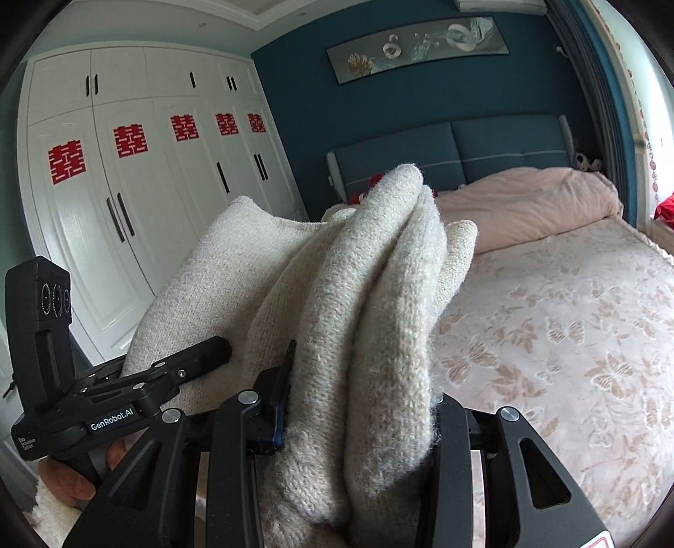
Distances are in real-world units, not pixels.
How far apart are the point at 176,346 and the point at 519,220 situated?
4.004 ft

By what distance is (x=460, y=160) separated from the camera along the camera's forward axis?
1559mm

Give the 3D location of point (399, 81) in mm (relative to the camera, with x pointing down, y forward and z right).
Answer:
(-1548, 1531, 461)

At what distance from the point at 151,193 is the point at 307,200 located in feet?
4.79

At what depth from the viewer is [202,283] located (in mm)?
166

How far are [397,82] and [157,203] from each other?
1.84 metres

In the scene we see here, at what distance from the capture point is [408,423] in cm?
6.5

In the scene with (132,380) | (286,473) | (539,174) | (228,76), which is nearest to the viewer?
(286,473)

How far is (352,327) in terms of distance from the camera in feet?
0.30

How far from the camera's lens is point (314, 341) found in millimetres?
88

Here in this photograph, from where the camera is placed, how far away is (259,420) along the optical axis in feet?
0.24

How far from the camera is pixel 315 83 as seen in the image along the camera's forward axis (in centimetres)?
174.9

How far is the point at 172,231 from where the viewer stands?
44.36 inches

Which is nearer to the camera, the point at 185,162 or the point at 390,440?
the point at 390,440

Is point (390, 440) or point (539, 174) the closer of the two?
point (390, 440)

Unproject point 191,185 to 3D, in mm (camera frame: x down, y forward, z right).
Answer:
(-559, 1253, -852)

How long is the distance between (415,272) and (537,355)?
577 mm

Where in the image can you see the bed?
(569, 329)
